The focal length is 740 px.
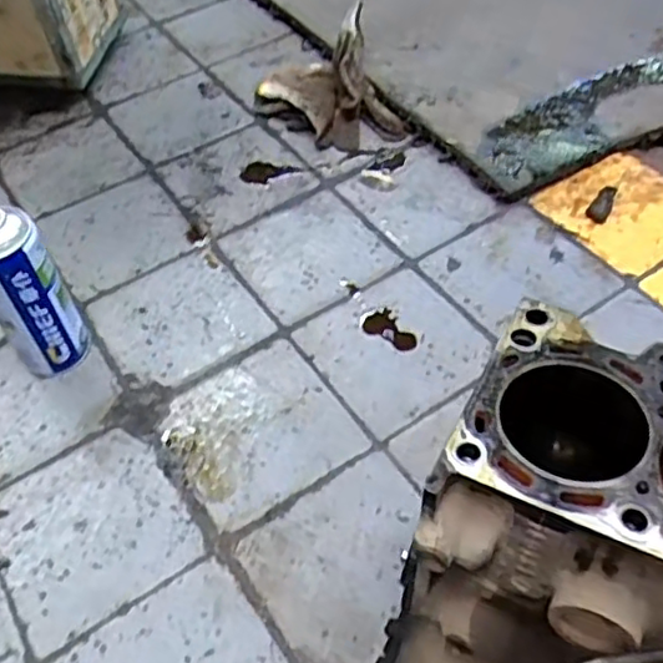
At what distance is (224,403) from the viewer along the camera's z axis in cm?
68.1

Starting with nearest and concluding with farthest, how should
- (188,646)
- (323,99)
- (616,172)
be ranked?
(188,646) < (616,172) < (323,99)

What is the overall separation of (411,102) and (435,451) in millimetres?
473

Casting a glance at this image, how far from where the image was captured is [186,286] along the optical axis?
771 mm

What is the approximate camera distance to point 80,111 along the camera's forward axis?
38.53 inches

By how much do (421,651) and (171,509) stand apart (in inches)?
9.82

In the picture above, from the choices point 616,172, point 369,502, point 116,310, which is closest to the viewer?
point 369,502

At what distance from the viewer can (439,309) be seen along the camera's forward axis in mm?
736

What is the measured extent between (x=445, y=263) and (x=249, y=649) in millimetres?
419

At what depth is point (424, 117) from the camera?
895 millimetres

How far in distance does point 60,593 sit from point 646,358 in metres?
0.458

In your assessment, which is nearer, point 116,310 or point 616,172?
point 116,310

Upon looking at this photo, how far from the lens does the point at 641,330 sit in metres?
0.704

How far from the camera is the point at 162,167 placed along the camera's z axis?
35.52 inches

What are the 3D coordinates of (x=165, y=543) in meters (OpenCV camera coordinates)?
(-0.133, 0.169, 0.596)

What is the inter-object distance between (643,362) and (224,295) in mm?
465

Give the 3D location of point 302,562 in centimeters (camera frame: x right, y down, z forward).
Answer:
(-2.3, 17.8, 57.9)

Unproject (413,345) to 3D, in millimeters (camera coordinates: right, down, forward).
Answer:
(78, 14, 713)

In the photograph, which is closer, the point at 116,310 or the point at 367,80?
the point at 116,310

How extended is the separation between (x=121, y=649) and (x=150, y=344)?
0.283 metres

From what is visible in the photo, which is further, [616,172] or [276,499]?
[616,172]

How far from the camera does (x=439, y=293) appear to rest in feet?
2.472

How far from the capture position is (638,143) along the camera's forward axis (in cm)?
88.0
